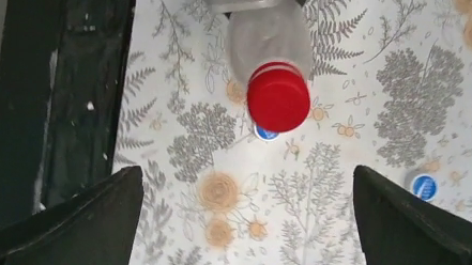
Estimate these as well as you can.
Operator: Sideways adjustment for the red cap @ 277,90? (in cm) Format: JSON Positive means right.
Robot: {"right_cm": 1.4}
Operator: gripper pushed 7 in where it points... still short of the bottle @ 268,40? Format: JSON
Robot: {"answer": false}
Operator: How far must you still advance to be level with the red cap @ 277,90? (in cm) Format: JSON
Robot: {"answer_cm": 5.9}
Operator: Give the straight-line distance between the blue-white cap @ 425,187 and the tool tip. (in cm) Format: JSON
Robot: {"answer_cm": 32.3}
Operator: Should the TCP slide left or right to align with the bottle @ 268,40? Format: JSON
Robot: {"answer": "right"}
